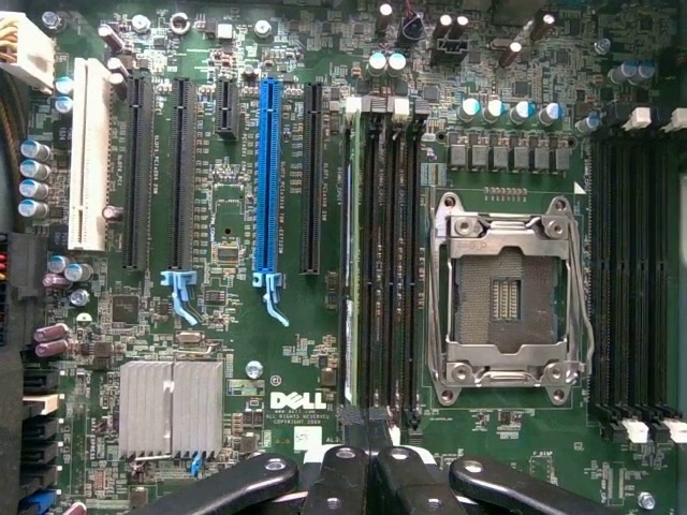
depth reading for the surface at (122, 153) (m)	0.203
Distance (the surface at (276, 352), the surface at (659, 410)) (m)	0.189
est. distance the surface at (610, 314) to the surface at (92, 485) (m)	0.266
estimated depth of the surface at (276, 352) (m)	0.204
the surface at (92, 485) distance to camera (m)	0.199
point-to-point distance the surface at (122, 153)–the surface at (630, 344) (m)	0.269
